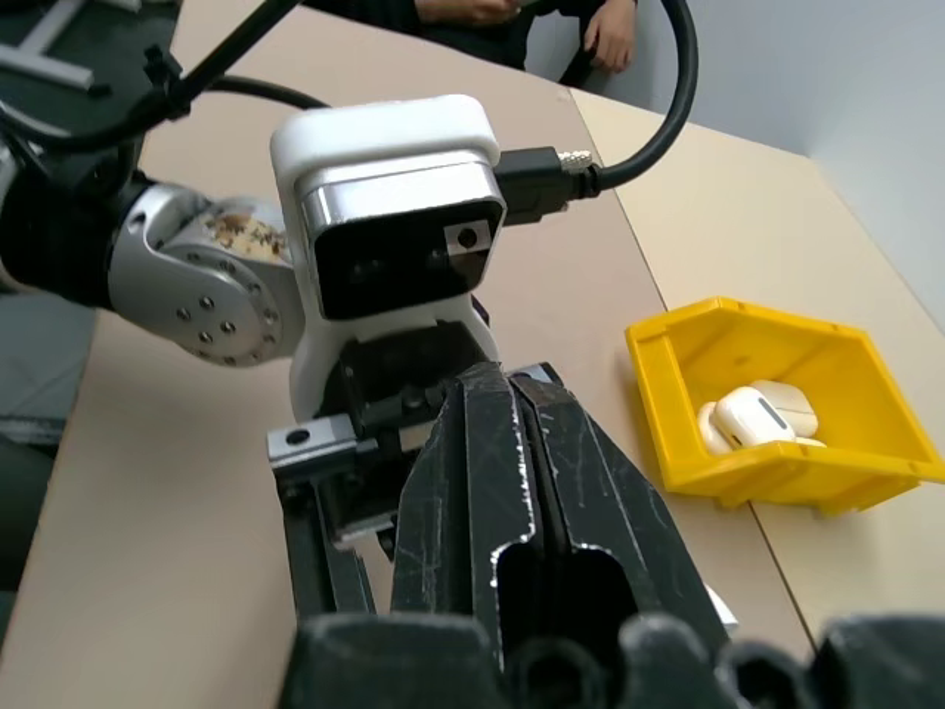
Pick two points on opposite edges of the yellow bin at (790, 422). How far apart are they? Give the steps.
True span: about 13.0 cm
Edges: (760, 307), (812, 505)
Span in the image = sqrt((812 - 760)^2 + (505 - 307)^2) = 205 px
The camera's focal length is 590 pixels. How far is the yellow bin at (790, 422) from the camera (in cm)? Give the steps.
Depth = focal length * true span / span in the image = 590 * 13.0 / 205 = 37.4 cm
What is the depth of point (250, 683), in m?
0.227
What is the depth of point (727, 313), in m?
0.374
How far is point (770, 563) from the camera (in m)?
0.346
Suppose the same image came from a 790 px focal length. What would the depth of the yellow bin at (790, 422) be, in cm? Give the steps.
Depth = focal length * true span / span in the image = 790 * 13.0 / 205 = 50.1 cm
